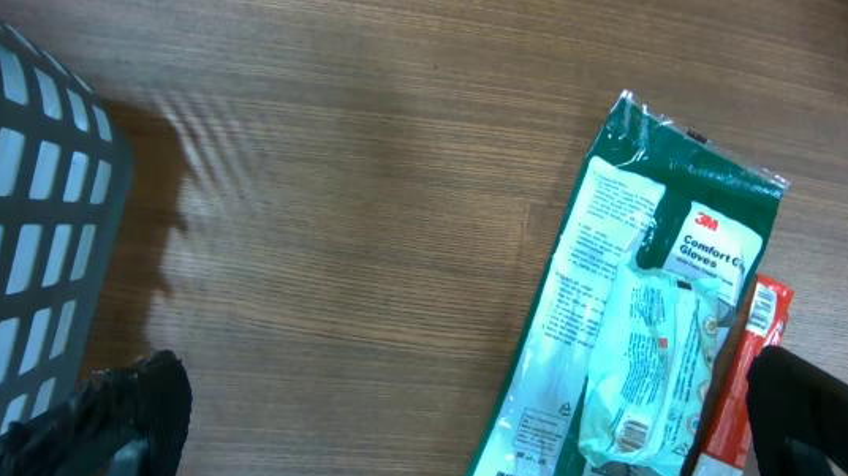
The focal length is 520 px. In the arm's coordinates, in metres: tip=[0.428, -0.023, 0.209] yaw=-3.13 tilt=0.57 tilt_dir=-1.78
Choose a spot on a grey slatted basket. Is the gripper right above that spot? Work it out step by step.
Grey slatted basket: at (53, 154)
Going straight down, the gripper lands at: (425, 288)
Offset right in the picture ≈ -0.154 m
Offset up in the picture ≈ 0.060 m
Picture right, in the arm's axes = (cos(yaw), sin(yaw)) = (cos(-3.13), sin(-3.13)) = (-1.000, -0.012)
Picture up, in the arm's axes = (-sin(yaw), cos(yaw)) = (0.012, -1.000)
Move = offset right × picture right + offset up × picture up = -0.154 × (-1.000, -0.012) + 0.060 × (0.012, -1.000) = (0.155, -0.058) m
Goal = tip + move = (0.428, -0.023) + (0.155, -0.058) = (0.583, -0.081) m
Length of the move = √(0.155² + (-0.058)²) = 0.165 m
Lined up (within 0.02 m)? 0.165 ≥ 0.02, so no
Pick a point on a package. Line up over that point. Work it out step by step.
Package: at (663, 188)
Going straight down, the gripper lands at: (425, 288)
Offset right in the picture ≈ 0.148 m
Offset up in the picture ≈ 0.064 m
Picture right, in the arm's axes = (cos(yaw), sin(yaw)) = (cos(-3.13), sin(-3.13)) = (-1.000, -0.012)
Picture up, in the arm's axes = (-sin(yaw), cos(yaw)) = (0.012, -1.000)
Move = offset right × picture right + offset up × picture up = 0.148 × (-1.000, -0.012) + 0.064 × (0.012, -1.000) = (-0.147, -0.066) m
Goal = tip + move = (0.428, -0.023) + (-0.147, -0.066) = (0.281, -0.089) m
Length of the move = √((-0.147)² + (-0.066)²) = 0.161 m
Already lined up (within 0.02 m)? 0.161 ≥ 0.02, so no
